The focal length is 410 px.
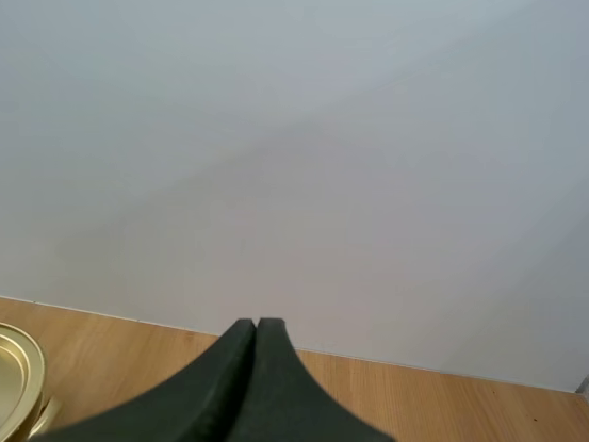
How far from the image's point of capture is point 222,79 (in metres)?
0.397

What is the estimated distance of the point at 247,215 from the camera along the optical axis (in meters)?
0.463

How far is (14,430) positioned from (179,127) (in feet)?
0.971

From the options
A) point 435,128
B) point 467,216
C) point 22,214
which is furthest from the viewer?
point 22,214

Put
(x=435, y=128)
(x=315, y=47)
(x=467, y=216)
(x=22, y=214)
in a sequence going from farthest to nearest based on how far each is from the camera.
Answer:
(x=22, y=214), (x=467, y=216), (x=435, y=128), (x=315, y=47)

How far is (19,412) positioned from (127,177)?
0.238m

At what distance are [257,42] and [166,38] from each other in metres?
0.084

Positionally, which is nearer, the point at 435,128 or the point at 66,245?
the point at 435,128

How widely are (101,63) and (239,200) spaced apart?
0.615ft

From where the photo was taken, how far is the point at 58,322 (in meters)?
0.525

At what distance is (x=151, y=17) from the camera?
375 mm

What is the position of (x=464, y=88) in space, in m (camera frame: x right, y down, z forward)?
(0.161, -0.125, 0.385)

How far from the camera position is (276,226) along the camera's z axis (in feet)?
1.534

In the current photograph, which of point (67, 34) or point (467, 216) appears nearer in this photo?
point (67, 34)

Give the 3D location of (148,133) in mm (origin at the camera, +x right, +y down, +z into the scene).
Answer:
(-150, -90, 428)

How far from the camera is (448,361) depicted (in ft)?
1.781

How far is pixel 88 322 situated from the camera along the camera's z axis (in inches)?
20.99

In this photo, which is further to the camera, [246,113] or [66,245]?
[66,245]

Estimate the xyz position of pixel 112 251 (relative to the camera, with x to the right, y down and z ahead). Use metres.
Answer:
(-0.219, 0.037, 0.501)

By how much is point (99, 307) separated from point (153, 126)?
267mm

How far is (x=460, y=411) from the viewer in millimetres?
496

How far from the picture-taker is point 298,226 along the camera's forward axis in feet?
1.528

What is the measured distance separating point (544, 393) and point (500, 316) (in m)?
0.146
